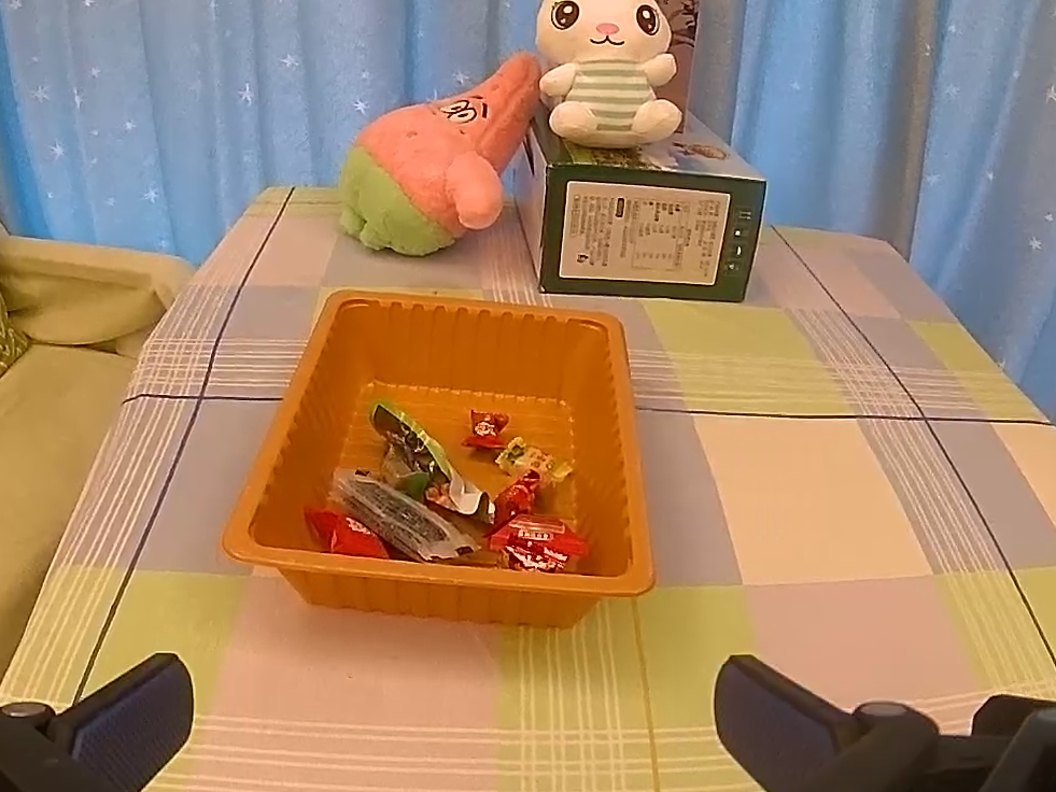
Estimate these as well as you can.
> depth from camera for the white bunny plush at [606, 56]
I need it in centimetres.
About 64 centimetres
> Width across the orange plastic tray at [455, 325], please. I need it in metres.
About 0.22 metres
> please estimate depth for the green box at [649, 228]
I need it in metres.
About 0.69 metres
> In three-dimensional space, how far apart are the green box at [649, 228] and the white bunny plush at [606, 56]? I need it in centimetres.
About 16 centimetres
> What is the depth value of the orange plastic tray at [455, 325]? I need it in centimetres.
About 59 centimetres
